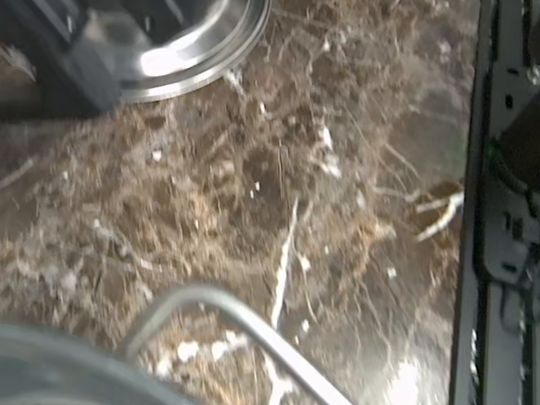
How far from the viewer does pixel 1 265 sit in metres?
0.306

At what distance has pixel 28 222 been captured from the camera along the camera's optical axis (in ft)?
1.059

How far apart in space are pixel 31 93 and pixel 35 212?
207mm

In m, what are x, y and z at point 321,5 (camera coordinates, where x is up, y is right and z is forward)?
(0.177, 0.047, 0.472)

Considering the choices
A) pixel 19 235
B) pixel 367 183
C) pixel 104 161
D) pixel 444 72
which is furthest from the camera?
pixel 444 72

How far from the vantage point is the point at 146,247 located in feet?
1.079

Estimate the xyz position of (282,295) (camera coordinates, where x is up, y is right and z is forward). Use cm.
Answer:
(-5.7, 0.6, 32.9)

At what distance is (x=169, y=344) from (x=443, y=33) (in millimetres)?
366

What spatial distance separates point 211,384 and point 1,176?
0.202 meters

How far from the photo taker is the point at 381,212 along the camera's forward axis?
0.372m

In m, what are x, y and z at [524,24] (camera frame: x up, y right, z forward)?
(0.164, 0.244, 0.504)

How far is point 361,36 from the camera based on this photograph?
0.461m

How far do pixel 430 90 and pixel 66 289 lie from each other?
1.089 feet

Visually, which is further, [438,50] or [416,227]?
[438,50]

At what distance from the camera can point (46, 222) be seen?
1.066 ft

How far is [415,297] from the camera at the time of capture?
1.131 feet

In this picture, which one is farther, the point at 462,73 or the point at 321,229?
the point at 462,73

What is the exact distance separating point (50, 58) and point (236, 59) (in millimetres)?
303

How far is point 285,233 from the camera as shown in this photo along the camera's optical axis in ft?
1.151

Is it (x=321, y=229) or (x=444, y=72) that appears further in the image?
(x=444, y=72)

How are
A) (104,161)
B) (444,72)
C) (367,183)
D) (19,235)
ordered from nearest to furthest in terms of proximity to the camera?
(19,235)
(104,161)
(367,183)
(444,72)

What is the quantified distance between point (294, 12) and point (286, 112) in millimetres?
116

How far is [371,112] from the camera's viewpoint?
0.418m
